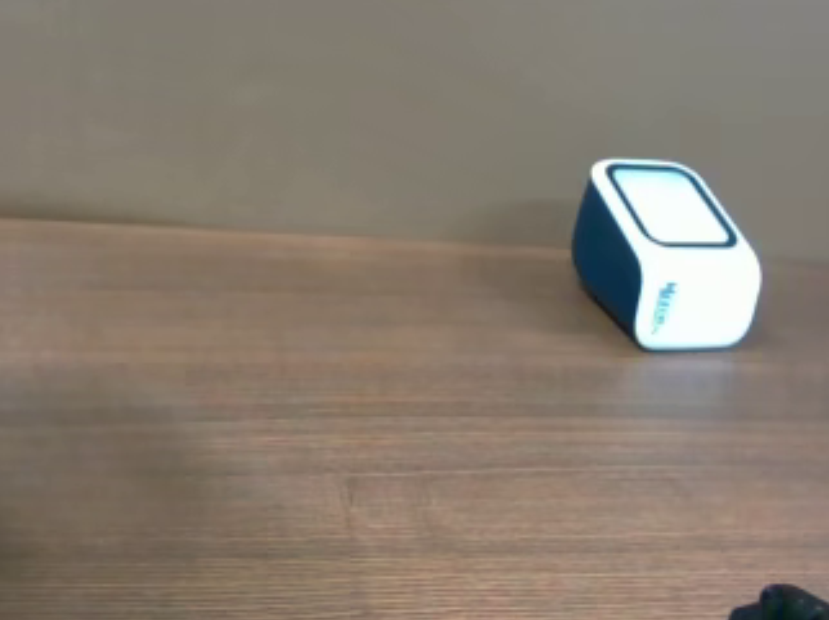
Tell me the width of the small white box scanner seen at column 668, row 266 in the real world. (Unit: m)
0.117 m.

